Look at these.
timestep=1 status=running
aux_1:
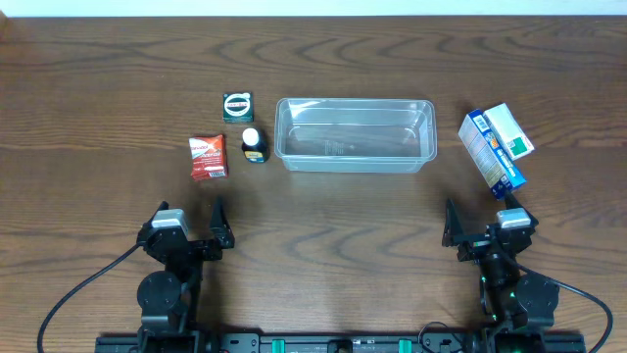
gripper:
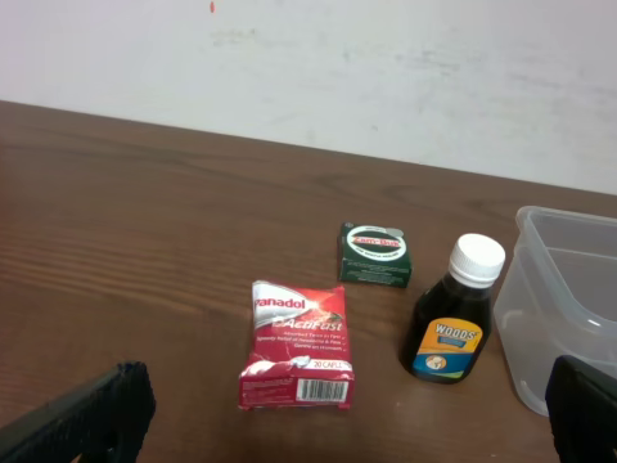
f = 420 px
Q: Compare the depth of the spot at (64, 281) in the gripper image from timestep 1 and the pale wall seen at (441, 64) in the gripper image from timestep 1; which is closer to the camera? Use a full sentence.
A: The spot at (64, 281) in the gripper image from timestep 1 is closer.
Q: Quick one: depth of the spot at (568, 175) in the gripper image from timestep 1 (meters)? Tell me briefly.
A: Depth: 0.582 metres.
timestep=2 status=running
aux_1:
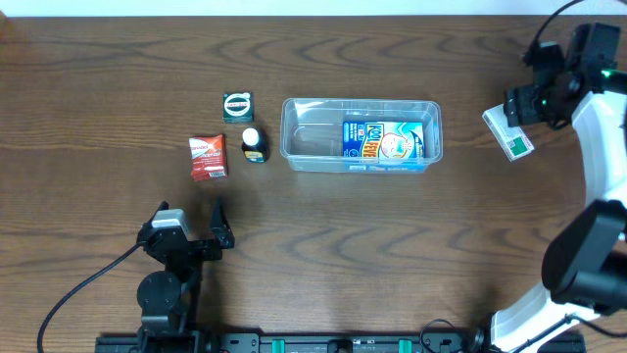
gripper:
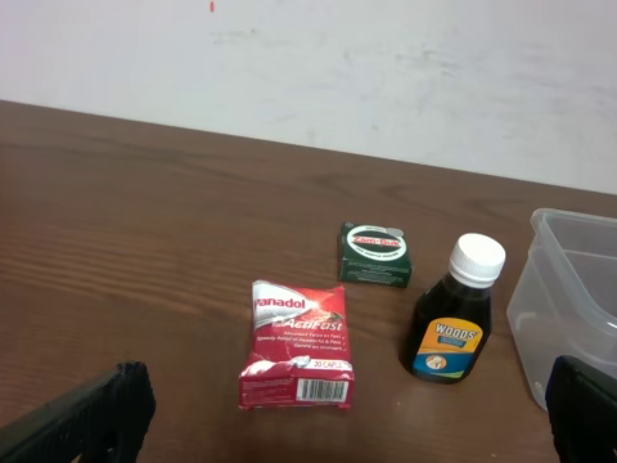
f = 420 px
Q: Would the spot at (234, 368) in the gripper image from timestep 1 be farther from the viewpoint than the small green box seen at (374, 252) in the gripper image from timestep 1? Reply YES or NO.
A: NO
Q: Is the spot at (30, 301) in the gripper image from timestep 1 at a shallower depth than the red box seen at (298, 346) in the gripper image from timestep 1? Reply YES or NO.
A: NO
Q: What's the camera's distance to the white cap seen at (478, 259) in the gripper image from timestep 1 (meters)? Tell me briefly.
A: 0.232 metres.
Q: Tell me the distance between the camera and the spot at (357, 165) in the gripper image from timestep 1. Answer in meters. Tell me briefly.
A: Its depth is about 0.583 metres.
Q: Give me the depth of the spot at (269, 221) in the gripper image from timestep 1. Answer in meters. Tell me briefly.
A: Approximately 0.444 metres.
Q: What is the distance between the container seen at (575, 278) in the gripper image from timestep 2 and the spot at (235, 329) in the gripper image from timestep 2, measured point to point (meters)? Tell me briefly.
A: ~0.235 metres
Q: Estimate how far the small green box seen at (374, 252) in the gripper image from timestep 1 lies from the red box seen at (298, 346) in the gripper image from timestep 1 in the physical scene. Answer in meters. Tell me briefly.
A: It comes to 0.138 metres.
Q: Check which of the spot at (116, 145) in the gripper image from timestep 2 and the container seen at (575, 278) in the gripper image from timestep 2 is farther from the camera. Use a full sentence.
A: That's the spot at (116, 145) in the gripper image from timestep 2.
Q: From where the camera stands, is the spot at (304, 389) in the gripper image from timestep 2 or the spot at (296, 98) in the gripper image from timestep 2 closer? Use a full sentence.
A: That's the spot at (304, 389) in the gripper image from timestep 2.
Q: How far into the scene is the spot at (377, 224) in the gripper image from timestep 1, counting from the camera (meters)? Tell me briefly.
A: I'd estimate 0.461 metres.
